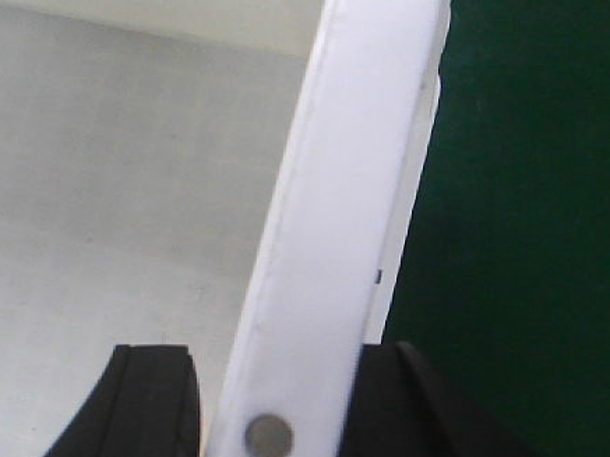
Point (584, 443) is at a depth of 0.337 m.
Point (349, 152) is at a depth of 0.094 m.
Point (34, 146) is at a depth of 0.345 m.
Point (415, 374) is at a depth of 0.102 m.
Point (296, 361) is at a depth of 0.088 m.
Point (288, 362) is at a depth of 0.088 m.
